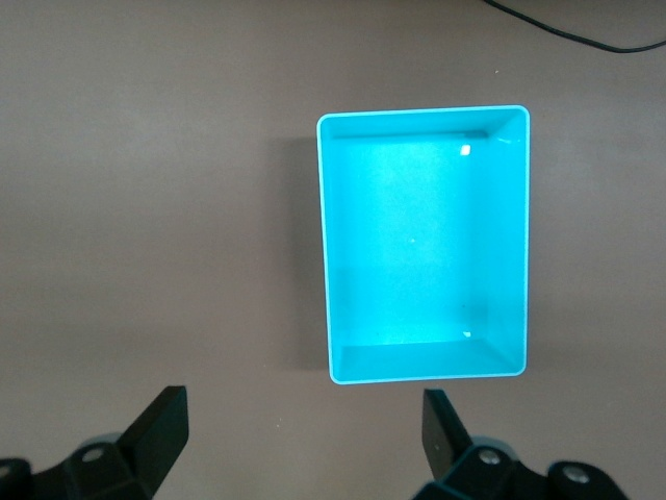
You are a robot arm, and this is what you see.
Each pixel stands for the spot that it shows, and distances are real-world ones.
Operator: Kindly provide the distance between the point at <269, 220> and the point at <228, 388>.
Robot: Around 10 in, point to point.
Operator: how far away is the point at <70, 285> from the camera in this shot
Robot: Maybe 23 in.
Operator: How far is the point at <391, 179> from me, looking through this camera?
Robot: It's 22 in away.
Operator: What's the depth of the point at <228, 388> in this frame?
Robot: Around 24 in.
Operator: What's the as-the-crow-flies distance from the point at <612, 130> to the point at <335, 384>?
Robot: It comes to 21 in.
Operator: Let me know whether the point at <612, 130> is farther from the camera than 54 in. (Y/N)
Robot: N
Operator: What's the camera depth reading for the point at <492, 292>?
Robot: I'd estimate 21 in.
